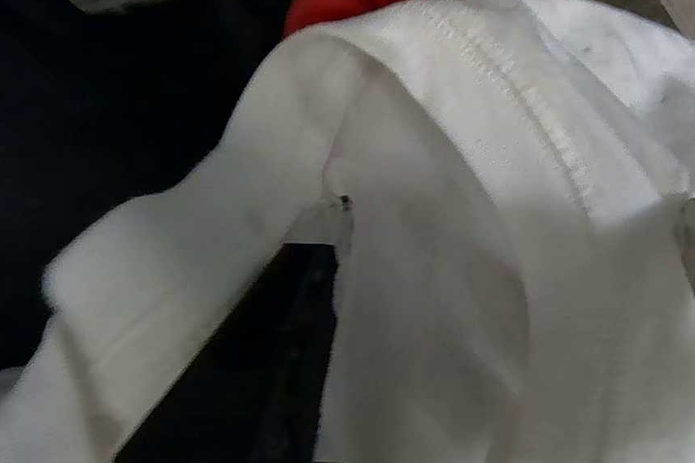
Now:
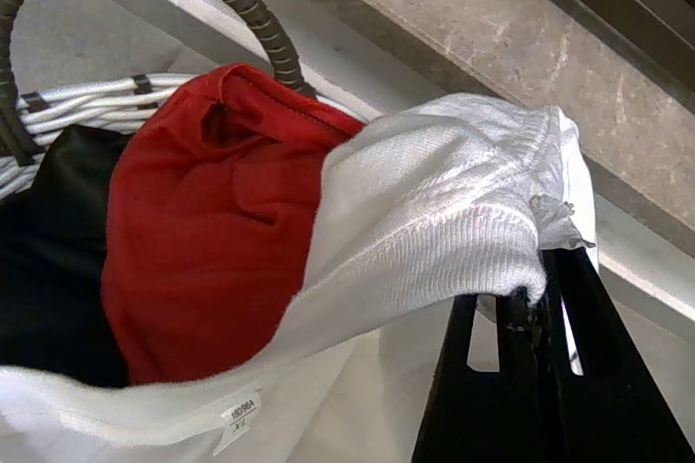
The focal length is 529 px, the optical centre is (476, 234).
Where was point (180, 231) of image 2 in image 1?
hidden
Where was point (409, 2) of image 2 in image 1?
out of view
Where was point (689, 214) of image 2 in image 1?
out of view
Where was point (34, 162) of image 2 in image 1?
out of view
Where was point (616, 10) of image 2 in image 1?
out of view
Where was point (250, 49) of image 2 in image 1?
out of view
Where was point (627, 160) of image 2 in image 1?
out of view
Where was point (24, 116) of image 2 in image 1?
out of view
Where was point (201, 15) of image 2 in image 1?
out of view
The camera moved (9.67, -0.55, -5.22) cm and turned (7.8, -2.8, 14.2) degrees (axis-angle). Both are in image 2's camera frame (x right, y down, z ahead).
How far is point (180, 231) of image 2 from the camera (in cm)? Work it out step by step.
Same point in image 1: hidden, so can't triangulate
Depth by eye ≈ 21.9 cm
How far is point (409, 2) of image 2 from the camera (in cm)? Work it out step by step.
Same point in image 1: out of view, so can't triangulate
Depth by eye ≈ 35.6 cm
